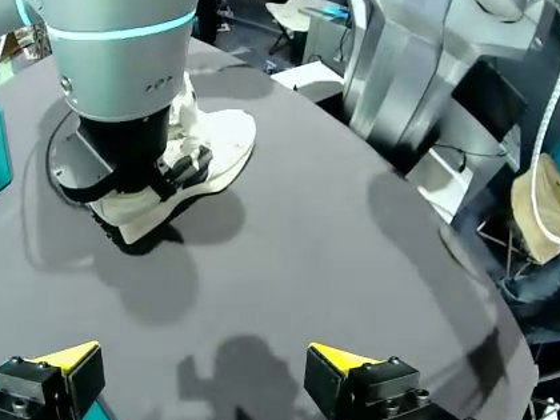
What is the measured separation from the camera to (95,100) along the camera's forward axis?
145 millimetres

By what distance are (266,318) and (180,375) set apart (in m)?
0.13

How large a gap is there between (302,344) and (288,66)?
2402 millimetres

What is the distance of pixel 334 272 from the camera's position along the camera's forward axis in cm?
38.1

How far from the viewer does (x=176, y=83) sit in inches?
6.96

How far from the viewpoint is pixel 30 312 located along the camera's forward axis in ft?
0.84

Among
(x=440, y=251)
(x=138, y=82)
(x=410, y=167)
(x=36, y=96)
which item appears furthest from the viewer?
(x=410, y=167)

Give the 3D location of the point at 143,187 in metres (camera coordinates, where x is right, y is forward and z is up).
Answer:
(-0.158, 0.304, 0.030)

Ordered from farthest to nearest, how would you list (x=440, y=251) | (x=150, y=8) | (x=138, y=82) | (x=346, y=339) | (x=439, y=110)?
1. (x=439, y=110)
2. (x=440, y=251)
3. (x=346, y=339)
4. (x=138, y=82)
5. (x=150, y=8)

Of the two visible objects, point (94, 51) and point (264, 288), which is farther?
point (264, 288)

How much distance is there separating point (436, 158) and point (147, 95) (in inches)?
42.45

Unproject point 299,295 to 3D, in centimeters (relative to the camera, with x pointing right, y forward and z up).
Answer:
(2.7, 35.4, -10.9)

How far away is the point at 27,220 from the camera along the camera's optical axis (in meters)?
0.33

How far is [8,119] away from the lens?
1.487 feet

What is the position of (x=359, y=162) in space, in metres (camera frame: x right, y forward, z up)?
(0.151, 0.512, 0.091)

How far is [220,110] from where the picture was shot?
529mm

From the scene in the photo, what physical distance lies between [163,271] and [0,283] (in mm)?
281

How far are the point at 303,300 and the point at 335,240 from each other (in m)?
0.10

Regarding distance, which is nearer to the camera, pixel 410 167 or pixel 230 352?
pixel 230 352

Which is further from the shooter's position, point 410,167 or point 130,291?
point 410,167

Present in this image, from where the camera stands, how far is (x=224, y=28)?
257.2cm

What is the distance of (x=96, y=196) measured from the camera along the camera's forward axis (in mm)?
212

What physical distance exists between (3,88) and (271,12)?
79.61 inches
